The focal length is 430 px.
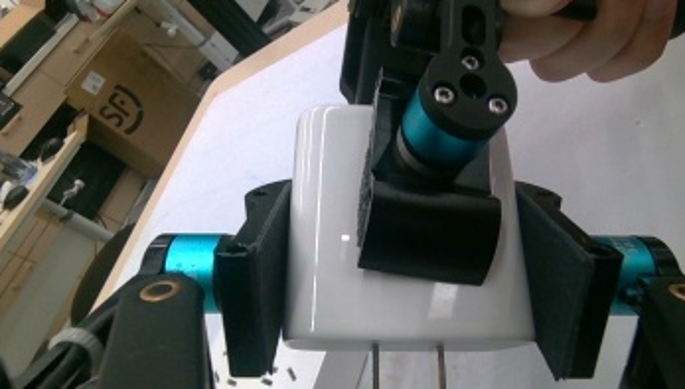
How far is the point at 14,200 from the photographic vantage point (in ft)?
4.652

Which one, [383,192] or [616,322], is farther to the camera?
[616,322]

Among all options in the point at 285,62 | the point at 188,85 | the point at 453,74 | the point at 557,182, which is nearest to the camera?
the point at 453,74

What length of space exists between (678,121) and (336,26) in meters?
0.381

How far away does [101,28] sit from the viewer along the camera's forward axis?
259.4 centimetres

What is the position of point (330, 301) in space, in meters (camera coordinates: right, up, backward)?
(-0.002, -0.021, -0.084)

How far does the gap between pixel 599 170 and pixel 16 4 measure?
3.298 meters

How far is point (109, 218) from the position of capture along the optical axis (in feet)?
8.659

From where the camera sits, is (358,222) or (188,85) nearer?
(358,222)

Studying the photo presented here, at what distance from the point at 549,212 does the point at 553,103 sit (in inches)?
7.02

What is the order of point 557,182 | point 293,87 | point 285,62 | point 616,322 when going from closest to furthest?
point 616,322 → point 557,182 → point 293,87 → point 285,62

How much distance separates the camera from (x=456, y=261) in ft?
0.268

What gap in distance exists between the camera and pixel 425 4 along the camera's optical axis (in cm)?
11.2

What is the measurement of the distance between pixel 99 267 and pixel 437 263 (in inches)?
53.75

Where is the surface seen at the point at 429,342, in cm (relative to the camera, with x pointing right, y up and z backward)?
(1.7, -2.9, -8.2)

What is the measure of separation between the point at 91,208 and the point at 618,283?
292.9cm

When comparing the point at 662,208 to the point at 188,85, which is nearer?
the point at 662,208

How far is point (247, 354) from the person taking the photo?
77mm

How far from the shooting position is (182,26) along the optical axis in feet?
8.323

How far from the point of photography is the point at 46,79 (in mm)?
2453

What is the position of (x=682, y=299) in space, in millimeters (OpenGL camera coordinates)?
(53, -16, -64)

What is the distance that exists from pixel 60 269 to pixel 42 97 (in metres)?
1.082

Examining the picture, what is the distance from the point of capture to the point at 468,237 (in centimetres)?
8.0
